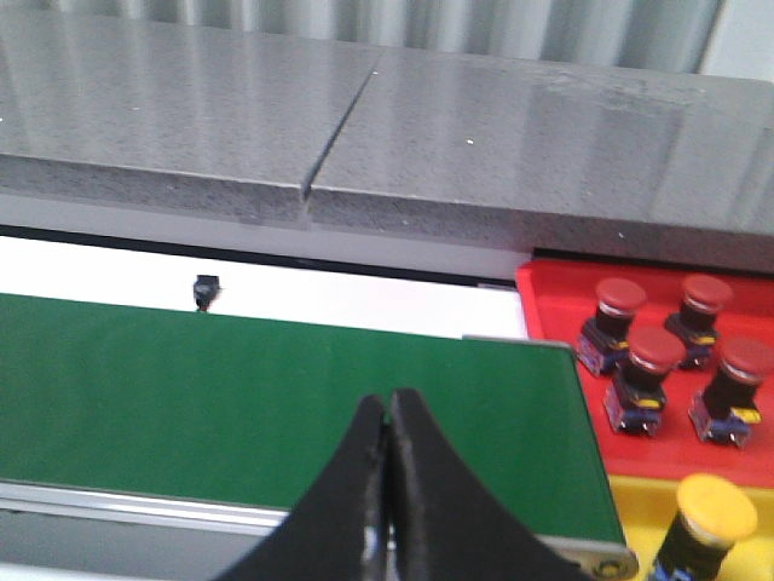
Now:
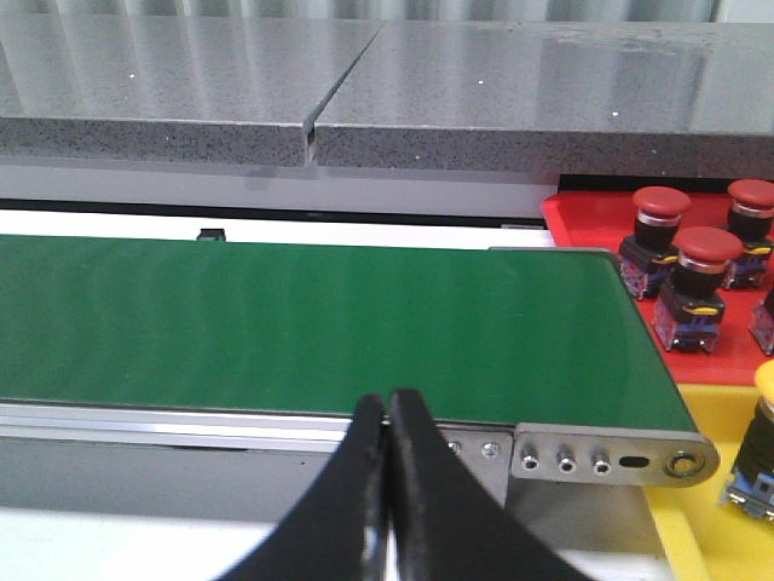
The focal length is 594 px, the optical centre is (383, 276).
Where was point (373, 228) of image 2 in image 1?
[359, 279]
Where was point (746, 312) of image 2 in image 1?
[688, 397]
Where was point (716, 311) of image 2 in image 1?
[658, 405]
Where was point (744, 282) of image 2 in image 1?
[691, 364]
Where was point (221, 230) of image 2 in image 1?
[216, 278]
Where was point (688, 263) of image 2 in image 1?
[637, 361]
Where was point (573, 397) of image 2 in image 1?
[521, 506]
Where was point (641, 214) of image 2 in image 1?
[602, 304]
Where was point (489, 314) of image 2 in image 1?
[456, 410]
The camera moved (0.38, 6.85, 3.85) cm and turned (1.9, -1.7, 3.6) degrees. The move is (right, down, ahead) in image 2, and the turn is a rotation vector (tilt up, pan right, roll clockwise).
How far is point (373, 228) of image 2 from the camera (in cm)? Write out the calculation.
Same point in image 1: (359, 279)
Lens distortion: small
With the camera's turn undone = (359, 279) rotated by (-1.9, 1.7, -3.6) degrees = (377, 300)
Shift in y = 300 - 228 = 72 px
Pixels from centre = 300 - 276 = 24 px
Depth = (focal length × move down - pixels from centre × move ahead) / shift = (594 × 6.85 - 24 × 3.85) / 72 = (4068.9 - 92.4) / 72 = 3976.5 / 72 = 55.2 cm
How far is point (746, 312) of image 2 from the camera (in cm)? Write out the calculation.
Same point in image 1: (688, 397)
Lens distortion: small
With the camera's turn undone = (688, 397) rotated by (-1.9, 1.7, -3.6) degrees = (721, 399)
Shift in y = 399 - 312 = 87 px
Pixels from centre = 399 - 276 = 123 px
Depth = (focal length × move down - pixels from centre × move ahead) / shift = (594 × 6.85 - 123 × 3.85) / 87 = (4068.9 - 473.55) / 87 = 3595.35 / 87 = 41.3 cm
